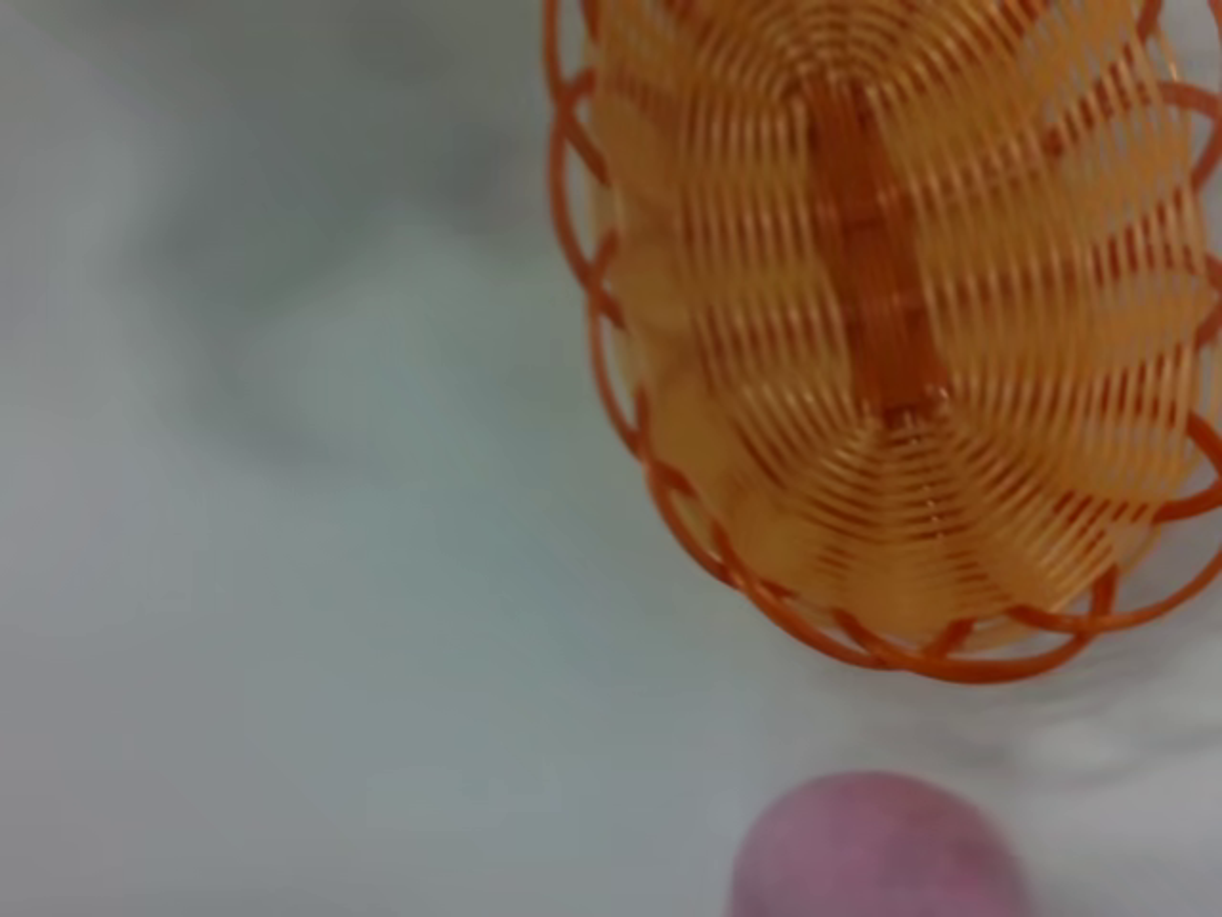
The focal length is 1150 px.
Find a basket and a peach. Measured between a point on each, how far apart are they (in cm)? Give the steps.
Basket: pixel (896, 325), depth ≈ 23.1 cm
Peach: pixel (881, 849), depth ≈ 20.8 cm
Difference in the image plane ≈ 9.7 cm
Depth difference = 23.1 - 20.8 = 2.3 cm
Total distance = sqrt(difference in the image plane^2 + depth difference^2) = sqrt(9.7^2 + 2.3^2) = 10.0 cm
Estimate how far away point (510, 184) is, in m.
0.25
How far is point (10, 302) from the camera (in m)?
0.25
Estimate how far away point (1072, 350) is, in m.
0.22
